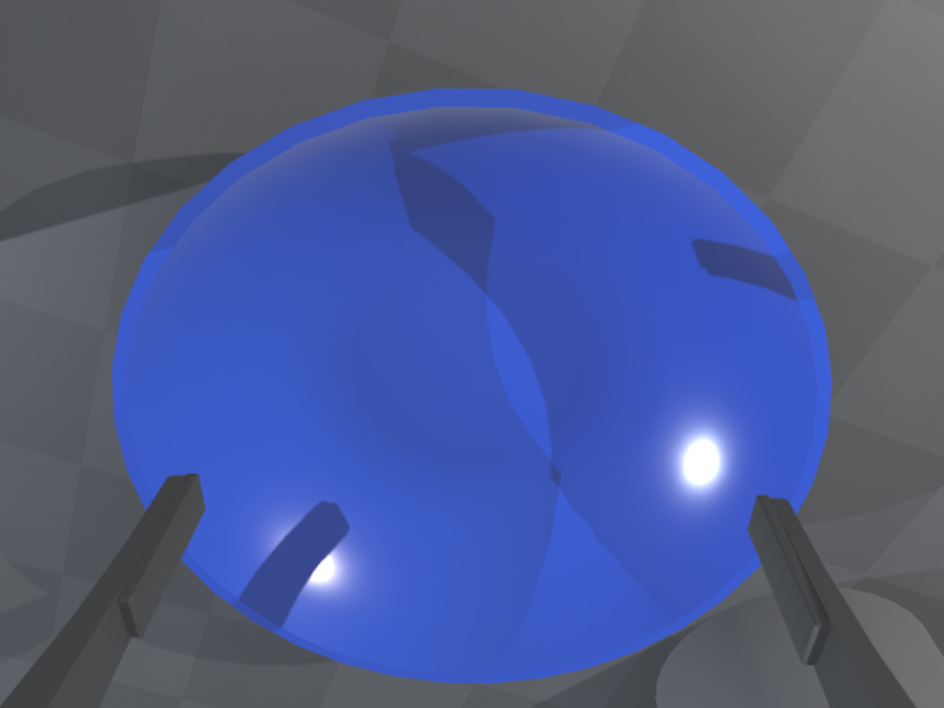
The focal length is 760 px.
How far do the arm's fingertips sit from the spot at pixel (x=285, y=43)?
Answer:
10.3 centimetres
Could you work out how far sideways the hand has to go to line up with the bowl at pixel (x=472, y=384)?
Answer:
0.2 centimetres left
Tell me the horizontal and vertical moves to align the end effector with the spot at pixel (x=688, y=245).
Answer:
4.4 centimetres right; 3.0 centimetres up
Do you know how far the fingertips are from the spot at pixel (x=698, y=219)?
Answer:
7.1 centimetres
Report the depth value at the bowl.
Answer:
19.7 centimetres
